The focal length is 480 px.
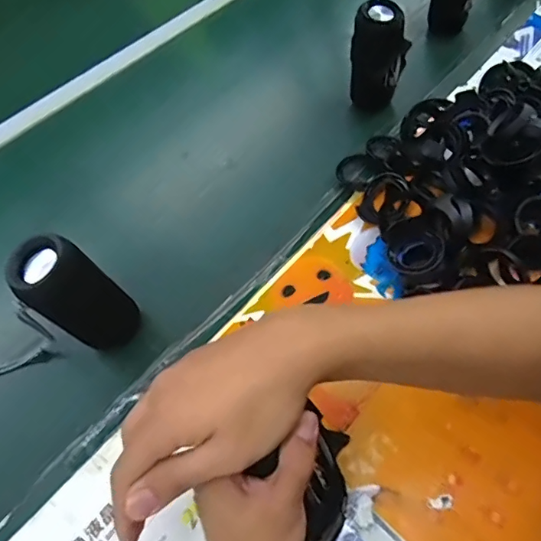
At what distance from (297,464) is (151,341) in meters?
0.29

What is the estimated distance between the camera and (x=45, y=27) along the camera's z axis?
120.0 centimetres

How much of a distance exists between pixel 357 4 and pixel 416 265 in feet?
3.07

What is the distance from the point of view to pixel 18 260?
1.461 feet

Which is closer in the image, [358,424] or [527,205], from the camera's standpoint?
[358,424]

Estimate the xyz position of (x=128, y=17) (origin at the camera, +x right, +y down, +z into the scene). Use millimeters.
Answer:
(-383, -686, 1266)

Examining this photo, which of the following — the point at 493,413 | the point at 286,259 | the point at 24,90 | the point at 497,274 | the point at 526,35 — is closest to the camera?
the point at 493,413

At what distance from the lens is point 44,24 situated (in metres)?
1.20

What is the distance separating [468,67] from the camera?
81.2 cm

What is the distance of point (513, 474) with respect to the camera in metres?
0.43

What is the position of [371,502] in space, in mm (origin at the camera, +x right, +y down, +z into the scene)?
(86, 193, 425)

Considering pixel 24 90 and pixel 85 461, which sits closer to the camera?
pixel 85 461

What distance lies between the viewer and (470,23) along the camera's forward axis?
777 millimetres

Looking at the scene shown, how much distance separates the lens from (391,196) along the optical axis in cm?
57.1

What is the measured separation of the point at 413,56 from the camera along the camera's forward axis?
84.9 cm

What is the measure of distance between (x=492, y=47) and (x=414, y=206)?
41.9 cm

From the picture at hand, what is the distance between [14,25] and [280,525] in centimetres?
129.5

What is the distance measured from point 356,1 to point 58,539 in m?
1.23

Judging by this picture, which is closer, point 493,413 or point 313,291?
point 493,413

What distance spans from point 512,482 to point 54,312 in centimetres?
44.0

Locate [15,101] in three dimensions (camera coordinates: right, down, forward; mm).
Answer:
(-640, -430, 1217)

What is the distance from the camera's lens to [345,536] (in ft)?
1.40

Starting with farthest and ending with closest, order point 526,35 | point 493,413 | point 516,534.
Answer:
point 526,35
point 493,413
point 516,534
